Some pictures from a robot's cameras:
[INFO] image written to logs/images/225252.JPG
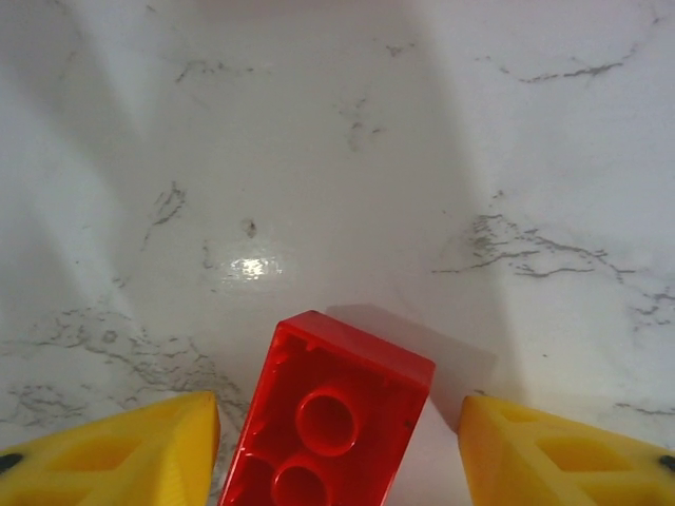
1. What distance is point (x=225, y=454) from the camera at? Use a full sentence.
From the viewpoint of this photo, point (x=225, y=454) is 4.4 inches away.
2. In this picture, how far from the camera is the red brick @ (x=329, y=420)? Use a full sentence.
Relative to the camera, the red brick @ (x=329, y=420) sits at a depth of 3.2 inches.
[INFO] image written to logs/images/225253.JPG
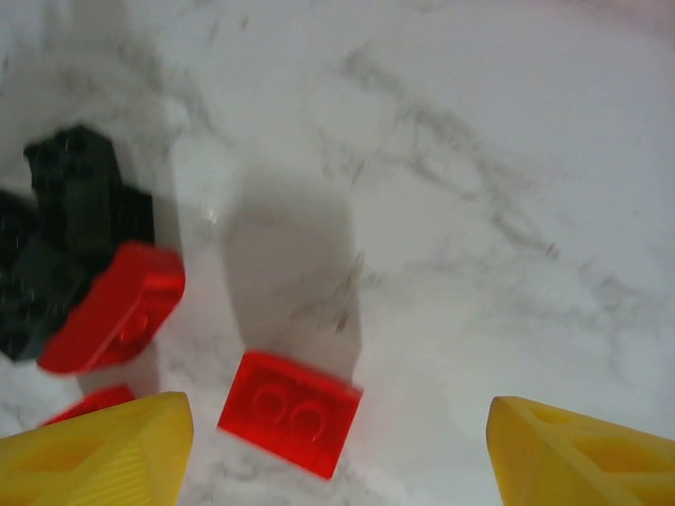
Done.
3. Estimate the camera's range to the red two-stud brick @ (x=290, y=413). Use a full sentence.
The red two-stud brick @ (x=290, y=413) appears at a camera distance of 6.1 inches.
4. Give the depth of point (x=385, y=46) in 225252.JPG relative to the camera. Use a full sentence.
The distance from the camera to point (x=385, y=46) in 225252.JPG is 3.9 inches.
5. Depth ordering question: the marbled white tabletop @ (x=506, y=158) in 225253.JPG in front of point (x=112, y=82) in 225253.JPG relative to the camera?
Yes
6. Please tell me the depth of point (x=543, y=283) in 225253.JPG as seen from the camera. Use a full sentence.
The z-distance from the camera to point (x=543, y=283) in 225253.JPG is 6.5 inches.
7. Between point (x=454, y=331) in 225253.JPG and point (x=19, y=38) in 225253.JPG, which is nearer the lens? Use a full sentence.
Of point (x=19, y=38) in 225253.JPG and point (x=454, y=331) in 225253.JPG, the lower depth value goes to point (x=454, y=331) in 225253.JPG.
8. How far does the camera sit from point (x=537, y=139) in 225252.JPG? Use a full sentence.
From the lens, point (x=537, y=139) in 225252.JPG is about 3.5 inches away.
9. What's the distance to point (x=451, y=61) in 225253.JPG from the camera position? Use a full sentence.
Point (x=451, y=61) in 225253.JPG is at a depth of 7.1 inches.
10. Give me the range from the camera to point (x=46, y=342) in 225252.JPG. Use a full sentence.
The camera is separated from point (x=46, y=342) in 225252.JPG by 5.2 inches.
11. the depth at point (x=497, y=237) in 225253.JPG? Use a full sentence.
The distance from the camera to point (x=497, y=237) in 225253.JPG is 6.7 inches.
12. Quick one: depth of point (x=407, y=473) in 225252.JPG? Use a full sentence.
The camera sees point (x=407, y=473) in 225252.JPG at a depth of 3.9 inches.
